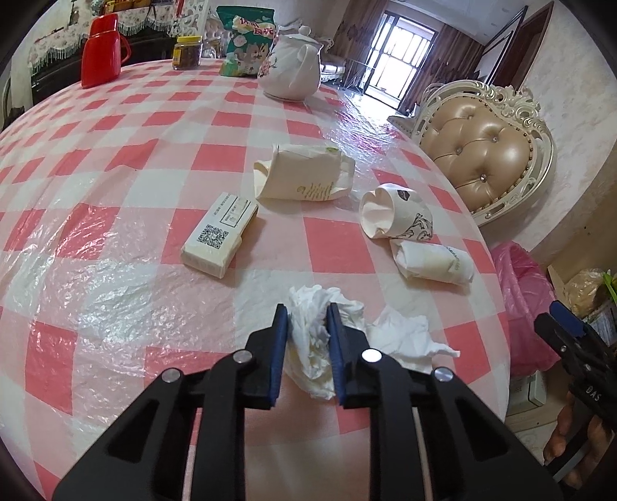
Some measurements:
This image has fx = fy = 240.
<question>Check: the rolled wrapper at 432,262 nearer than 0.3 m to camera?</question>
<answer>Yep.</answer>
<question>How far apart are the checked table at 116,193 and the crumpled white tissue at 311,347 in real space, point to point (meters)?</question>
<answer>0.215 m.</answer>
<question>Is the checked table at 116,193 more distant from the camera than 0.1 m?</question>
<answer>Yep.</answer>
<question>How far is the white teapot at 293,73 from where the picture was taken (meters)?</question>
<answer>0.340 m.</answer>
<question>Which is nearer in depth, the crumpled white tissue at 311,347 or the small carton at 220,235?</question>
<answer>The crumpled white tissue.</answer>
